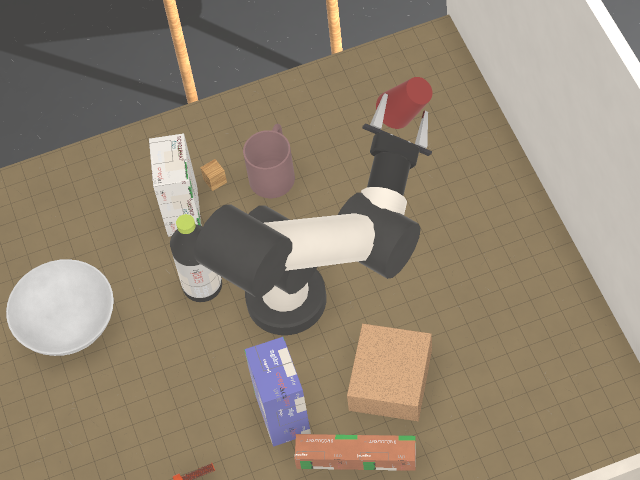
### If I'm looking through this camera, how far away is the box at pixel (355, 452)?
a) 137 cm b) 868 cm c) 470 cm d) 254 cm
d) 254 cm

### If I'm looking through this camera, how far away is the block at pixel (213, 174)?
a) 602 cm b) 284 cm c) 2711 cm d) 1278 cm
b) 284 cm

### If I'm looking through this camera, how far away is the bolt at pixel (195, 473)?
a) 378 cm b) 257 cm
b) 257 cm

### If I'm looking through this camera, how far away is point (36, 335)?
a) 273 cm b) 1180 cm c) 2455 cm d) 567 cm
a) 273 cm

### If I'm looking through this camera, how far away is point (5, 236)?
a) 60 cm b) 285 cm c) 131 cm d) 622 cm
b) 285 cm

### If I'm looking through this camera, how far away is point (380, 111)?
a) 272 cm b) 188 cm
a) 272 cm

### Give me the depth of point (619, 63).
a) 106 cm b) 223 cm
b) 223 cm

